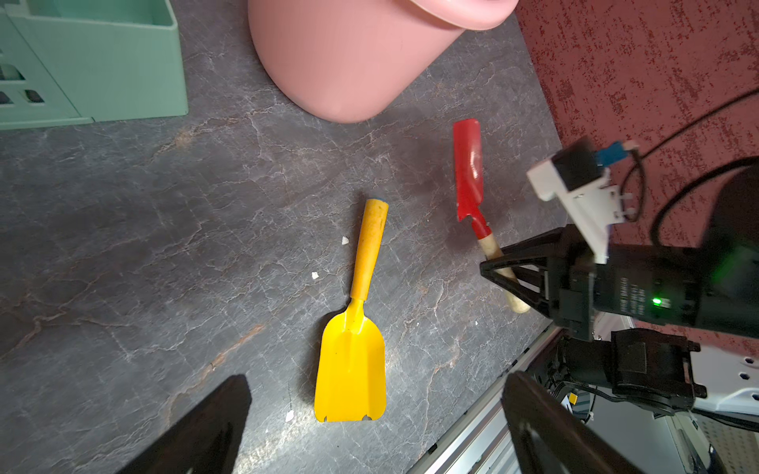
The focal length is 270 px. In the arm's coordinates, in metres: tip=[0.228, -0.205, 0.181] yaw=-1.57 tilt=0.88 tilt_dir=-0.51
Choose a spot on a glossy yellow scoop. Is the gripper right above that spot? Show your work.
Glossy yellow scoop: at (352, 395)
Where the gripper would land: (278, 342)
Gap right in the image ~ 0.066 m
Gap up in the image ~ -0.046 m
Image right, in the arm's axes = (cos(yaw), sin(yaw)) = (cos(-1.57), sin(-1.57)) = (0.001, -1.000)
Image up, in the arm's axes = (-sin(yaw), cos(yaw)) = (1.000, 0.001)
Move = gap right * image right + gap up * image up = 0.066 * (0.001, -1.000) + (-0.046) * (1.000, 0.001) = (-0.046, -0.066) m
New position = tip + move = (0.228, -0.205) + (-0.046, -0.066) = (0.182, -0.271) m
Length of the move = sqrt((-0.046)**2 + (-0.066)**2) = 0.080 m
Lined up (within 0.02 m)? 0.080 >= 0.02, so no
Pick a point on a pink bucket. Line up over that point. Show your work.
Pink bucket: at (344, 53)
Where the gripper would land: (278, 342)
Gap right in the image ~ 0.009 m
Gap up in the image ~ 0.207 m
Image right, in the arm's axes = (cos(yaw), sin(yaw)) = (cos(-1.57), sin(-1.57)) = (0.001, -1.000)
Image up, in the arm's axes = (-sin(yaw), cos(yaw)) = (1.000, 0.001)
Move = gap right * image right + gap up * image up = 0.009 * (0.001, -1.000) + 0.207 * (1.000, 0.001) = (0.207, -0.009) m
New position = tip + move = (0.228, -0.205) + (0.207, -0.009) = (0.435, -0.214) m
Length of the move = sqrt(0.207**2 + (-0.009)**2) = 0.207 m
Lined up already (within 0.02 m)? 0.207 >= 0.02, so no
